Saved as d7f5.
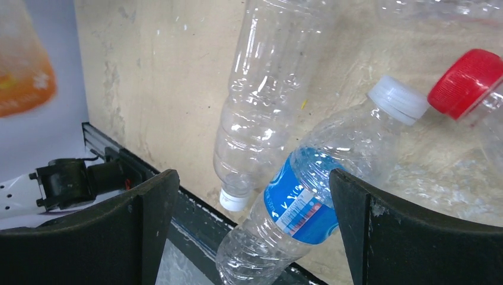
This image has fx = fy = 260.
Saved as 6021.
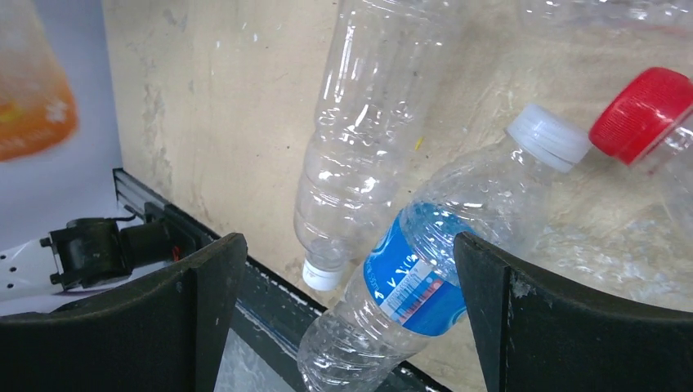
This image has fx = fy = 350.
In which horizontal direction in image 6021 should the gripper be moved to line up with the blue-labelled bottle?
right
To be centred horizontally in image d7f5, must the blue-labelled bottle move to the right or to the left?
left
